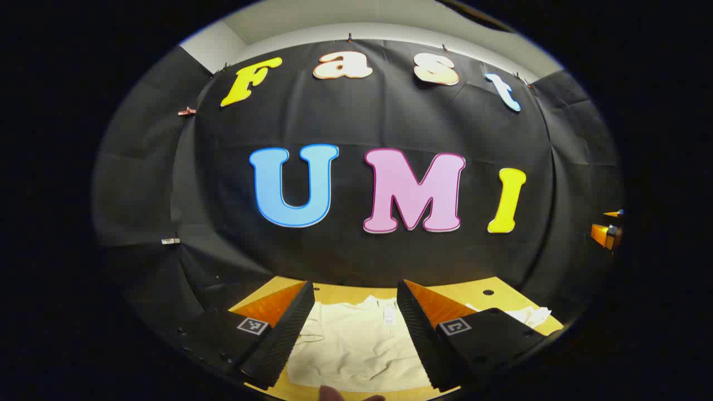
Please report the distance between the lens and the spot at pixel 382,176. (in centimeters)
55.3
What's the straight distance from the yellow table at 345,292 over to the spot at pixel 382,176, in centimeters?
54.8
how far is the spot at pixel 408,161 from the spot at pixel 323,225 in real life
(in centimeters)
37.9
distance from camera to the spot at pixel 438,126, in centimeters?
50.6
